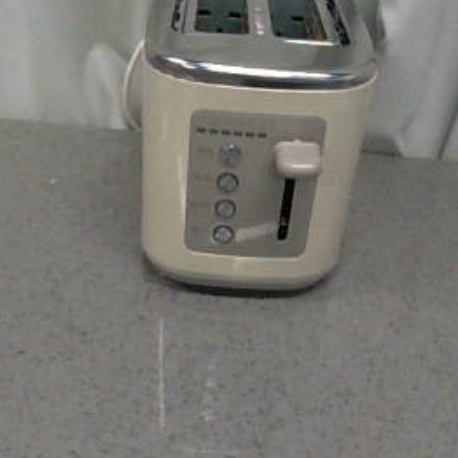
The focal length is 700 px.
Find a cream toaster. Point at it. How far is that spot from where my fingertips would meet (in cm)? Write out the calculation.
Where the fingertips would meet: at (278, 338), depth ≈ 10.2 cm
Cream toaster: at (261, 53), depth ≈ 43.5 cm
Ahead = object depth − fingertip depth = 43.5 − 10.2 = 33.3 cm
Right of the fingertips ≈ 2.3 cm
Down from the fingertips ≈ -11.7 cm
Straight-line distance = √(ahead² + right² + down²) = √(33.3² + 2.3² + (-11.7)²) = 35.4 cm
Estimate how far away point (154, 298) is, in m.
0.52
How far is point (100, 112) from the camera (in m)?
0.74
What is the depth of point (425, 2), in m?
0.62
